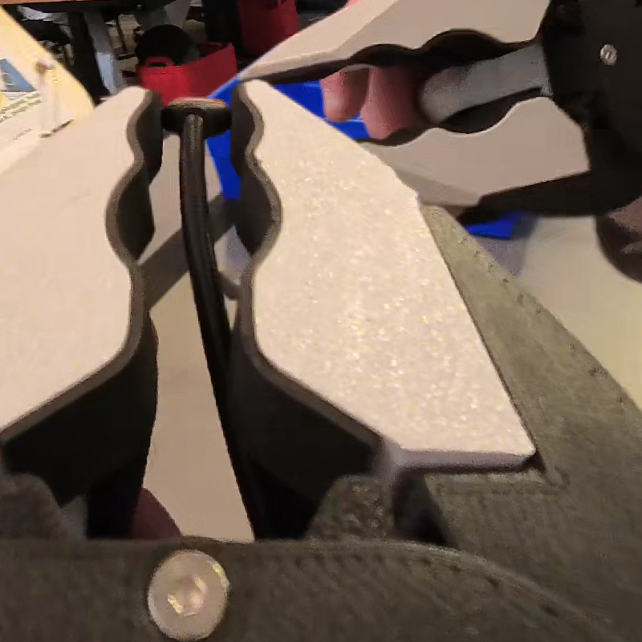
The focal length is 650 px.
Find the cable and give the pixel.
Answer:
[198, 218]

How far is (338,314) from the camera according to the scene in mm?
81

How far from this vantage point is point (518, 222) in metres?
0.570

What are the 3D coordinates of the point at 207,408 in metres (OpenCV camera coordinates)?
(-0.074, 0.049, 0.438)

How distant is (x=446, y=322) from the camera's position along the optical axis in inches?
3.26

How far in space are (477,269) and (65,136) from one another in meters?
0.066

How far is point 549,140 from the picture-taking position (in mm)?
203

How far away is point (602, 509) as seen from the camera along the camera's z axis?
0.231 feet

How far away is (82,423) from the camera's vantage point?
2.73 inches

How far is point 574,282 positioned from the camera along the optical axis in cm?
51.0

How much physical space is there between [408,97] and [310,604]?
7.93 inches

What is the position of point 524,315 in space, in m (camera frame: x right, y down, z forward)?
(0.023, -0.002, 0.085)

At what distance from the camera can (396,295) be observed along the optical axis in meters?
0.084
